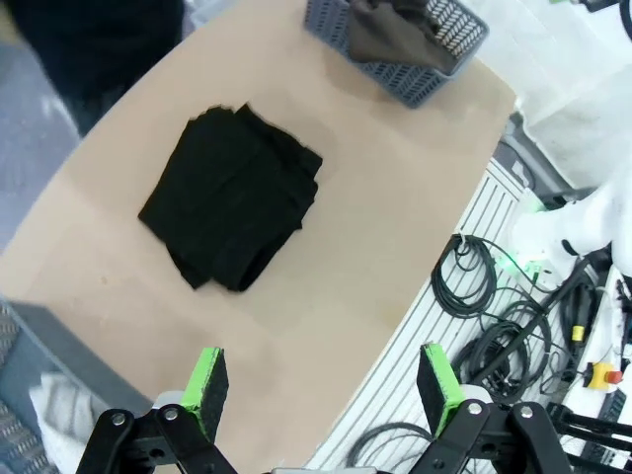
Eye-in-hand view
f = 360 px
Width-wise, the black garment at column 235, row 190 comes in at 7.9 inches.
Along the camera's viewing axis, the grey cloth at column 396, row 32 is 17.7 inches out.
